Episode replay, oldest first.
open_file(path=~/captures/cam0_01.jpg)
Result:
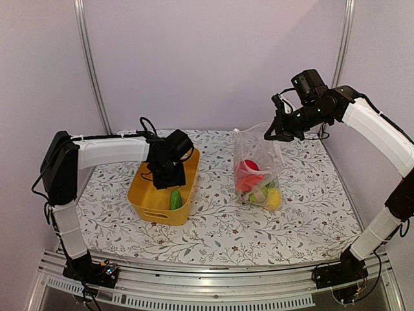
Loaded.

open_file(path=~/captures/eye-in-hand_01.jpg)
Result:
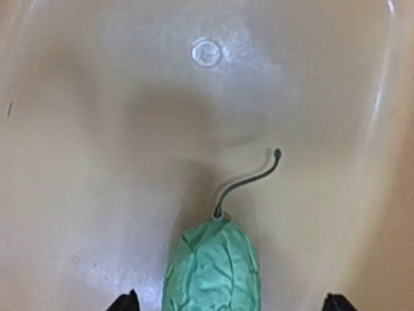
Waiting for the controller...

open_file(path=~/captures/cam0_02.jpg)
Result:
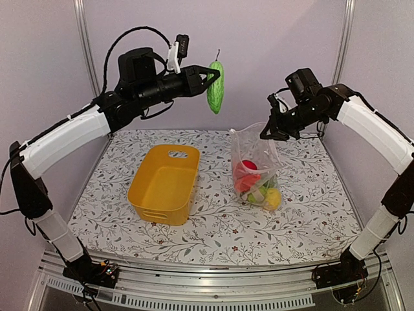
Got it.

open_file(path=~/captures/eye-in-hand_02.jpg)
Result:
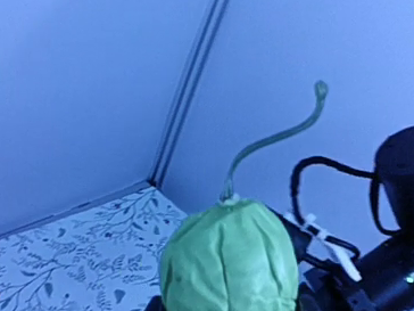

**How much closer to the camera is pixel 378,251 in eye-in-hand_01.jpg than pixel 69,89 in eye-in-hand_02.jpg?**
17.2 inches

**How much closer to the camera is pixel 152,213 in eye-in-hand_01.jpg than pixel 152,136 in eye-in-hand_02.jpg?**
27.5 inches

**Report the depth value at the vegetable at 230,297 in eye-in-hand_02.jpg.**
3.0 inches

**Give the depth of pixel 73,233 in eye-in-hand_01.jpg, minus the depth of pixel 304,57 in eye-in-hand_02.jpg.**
-20.4 inches

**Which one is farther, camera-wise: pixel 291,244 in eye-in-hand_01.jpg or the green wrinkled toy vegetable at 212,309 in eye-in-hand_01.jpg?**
pixel 291,244 in eye-in-hand_01.jpg

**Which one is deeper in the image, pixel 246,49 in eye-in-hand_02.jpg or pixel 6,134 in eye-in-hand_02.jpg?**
pixel 246,49 in eye-in-hand_02.jpg

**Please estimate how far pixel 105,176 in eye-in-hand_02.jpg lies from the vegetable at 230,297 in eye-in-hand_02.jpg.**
30.1 inches

